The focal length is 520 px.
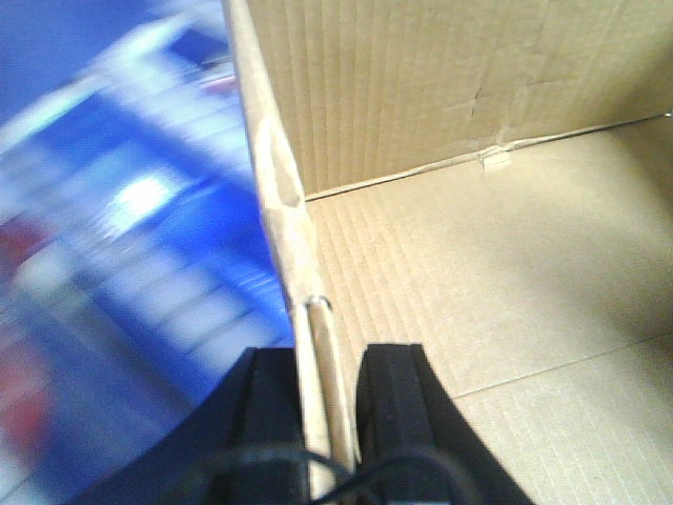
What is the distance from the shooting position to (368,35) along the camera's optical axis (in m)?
0.244

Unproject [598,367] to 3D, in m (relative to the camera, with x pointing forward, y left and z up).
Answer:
(0.283, -0.148, -0.074)

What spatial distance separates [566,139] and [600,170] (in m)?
0.031

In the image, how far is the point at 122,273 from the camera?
399mm

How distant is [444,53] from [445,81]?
0.071 ft

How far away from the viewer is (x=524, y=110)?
32.4cm

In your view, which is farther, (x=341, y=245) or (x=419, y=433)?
(x=341, y=245)

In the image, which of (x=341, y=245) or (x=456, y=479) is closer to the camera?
(x=456, y=479)

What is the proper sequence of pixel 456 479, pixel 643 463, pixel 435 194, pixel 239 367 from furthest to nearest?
pixel 435 194 → pixel 643 463 → pixel 239 367 → pixel 456 479

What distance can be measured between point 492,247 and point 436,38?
0.436 feet

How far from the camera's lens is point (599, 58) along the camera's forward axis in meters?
0.303

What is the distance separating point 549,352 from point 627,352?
1.66 inches

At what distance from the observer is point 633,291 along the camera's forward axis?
0.306m

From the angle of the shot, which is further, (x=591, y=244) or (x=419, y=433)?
(x=591, y=244)

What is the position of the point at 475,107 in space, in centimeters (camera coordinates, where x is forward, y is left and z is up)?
(31.0, -9.0, 7.3)

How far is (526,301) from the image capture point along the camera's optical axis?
0.993 feet

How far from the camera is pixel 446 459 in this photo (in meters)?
0.074

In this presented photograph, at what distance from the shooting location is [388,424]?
0.082 m

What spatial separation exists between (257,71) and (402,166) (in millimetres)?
212

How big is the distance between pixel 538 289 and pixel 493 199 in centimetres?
6.5

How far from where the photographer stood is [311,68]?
0.837 feet

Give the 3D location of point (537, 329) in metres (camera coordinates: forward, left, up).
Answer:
(0.294, -0.120, -0.055)

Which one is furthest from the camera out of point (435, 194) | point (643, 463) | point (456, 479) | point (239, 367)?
point (435, 194)
